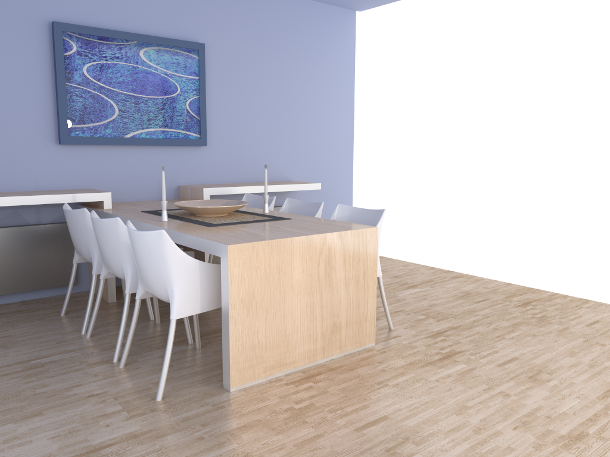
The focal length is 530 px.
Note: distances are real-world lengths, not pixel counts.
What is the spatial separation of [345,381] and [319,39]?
13.2ft

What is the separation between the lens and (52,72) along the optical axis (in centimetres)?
401

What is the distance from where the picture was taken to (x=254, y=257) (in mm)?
2533

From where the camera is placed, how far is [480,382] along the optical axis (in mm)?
2664

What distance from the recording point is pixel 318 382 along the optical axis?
2646mm

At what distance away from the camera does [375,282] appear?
10.2ft

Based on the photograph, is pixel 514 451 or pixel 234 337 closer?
pixel 514 451

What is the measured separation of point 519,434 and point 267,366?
1187mm

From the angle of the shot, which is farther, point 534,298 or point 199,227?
point 534,298

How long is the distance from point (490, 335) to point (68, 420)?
2.44 metres

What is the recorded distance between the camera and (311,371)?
2782 mm

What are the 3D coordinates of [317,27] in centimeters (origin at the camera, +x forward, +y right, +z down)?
(555, 13, -212)

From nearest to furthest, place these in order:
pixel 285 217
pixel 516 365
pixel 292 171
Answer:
1. pixel 516 365
2. pixel 285 217
3. pixel 292 171

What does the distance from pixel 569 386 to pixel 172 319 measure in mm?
1973

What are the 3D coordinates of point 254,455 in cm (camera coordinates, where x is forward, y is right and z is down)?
(201, -19, 87)

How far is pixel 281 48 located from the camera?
5290 mm

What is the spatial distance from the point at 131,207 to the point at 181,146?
931 millimetres

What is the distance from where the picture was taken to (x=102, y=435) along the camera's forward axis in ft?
7.05

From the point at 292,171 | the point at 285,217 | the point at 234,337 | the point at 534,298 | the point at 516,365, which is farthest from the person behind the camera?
the point at 292,171

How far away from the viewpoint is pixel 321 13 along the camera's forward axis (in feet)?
18.2

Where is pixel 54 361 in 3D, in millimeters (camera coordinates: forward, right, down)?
(2898, -1374, 730)

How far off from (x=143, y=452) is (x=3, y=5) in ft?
11.1

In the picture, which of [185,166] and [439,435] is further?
[185,166]
